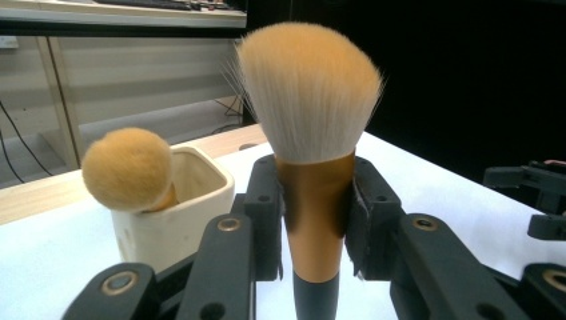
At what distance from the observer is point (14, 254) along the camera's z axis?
0.877ft

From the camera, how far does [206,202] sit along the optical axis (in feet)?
0.701

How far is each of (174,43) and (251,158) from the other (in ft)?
4.082

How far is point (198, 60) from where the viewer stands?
1.610m

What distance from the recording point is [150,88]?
58.20 inches

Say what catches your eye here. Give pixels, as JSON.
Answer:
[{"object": "big brush", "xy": [310, 106]}]

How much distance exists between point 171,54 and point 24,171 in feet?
2.742

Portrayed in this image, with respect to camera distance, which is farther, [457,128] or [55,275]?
[457,128]

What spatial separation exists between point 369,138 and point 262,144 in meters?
0.241

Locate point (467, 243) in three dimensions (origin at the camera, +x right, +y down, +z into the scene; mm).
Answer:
(244, 110, 381)

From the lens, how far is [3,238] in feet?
0.918

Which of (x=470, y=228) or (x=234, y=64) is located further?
(x=234, y=64)

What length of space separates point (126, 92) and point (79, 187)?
1.186 m

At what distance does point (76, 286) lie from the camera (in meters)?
0.251

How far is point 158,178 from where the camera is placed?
0.502ft

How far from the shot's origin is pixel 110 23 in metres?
0.887

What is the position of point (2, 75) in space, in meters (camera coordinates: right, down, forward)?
(-1.000, -0.302, 1.026)

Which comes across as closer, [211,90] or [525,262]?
[525,262]
